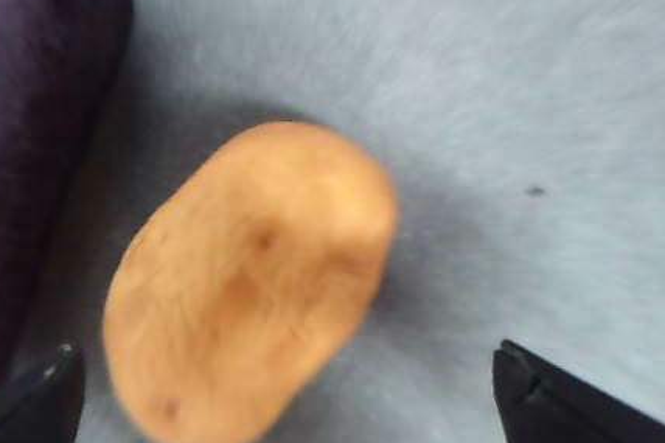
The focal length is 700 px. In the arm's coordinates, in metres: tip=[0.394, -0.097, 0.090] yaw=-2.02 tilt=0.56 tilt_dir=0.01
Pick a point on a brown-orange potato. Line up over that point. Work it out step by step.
Brown-orange potato: pixel (247, 286)
Where the gripper would land: (366, 351)
Error right in the image: about -0.019 m
Error up in the image: about 0.016 m
Image right, in the arm's axes = (cos(yaw), sin(yaw)) = (cos(-2.02), sin(-2.02)) = (-0.434, -0.901)
Image up, in the arm's axes = (-sin(yaw), cos(yaw)) = (0.901, -0.434)
Move = error right * image right + error up * image up = -0.019 * (-0.434, -0.901) + 0.016 * (0.901, -0.434) = (0.023, 0.010) m
Goal = tip + move = (0.394, -0.097) + (0.023, 0.010) = (0.417, -0.087) m
Length of the move = sqrt(0.023^2 + 0.010^2) = 0.025 m
Lined up to begin with (within 0.02 m)? 0.025 >= 0.02, so no
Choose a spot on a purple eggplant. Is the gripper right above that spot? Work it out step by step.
Purple eggplant: pixel (17, 160)
Where the gripper would land: (366, 351)
Error right in the image: about -0.096 m
Error up in the image: about 0.056 m
Image right, in the arm's axes = (cos(yaw), sin(yaw)) = (cos(-2.02), sin(-2.02)) = (-0.434, -0.901)
Image up, in the arm's axes = (-sin(yaw), cos(yaw)) = (0.901, -0.434)
Move = error right * image right + error up * image up = -0.096 * (-0.434, -0.901) + 0.056 * (0.901, -0.434) = (0.092, 0.062) m
Goal = tip + move = (0.394, -0.097) + (0.092, 0.062) = (0.486, -0.035) m
Length of the move = sqrt(0.092^2 + 0.062^2) = 0.111 m
Lined up (within 0.02 m)? 0.111 >= 0.02, so no
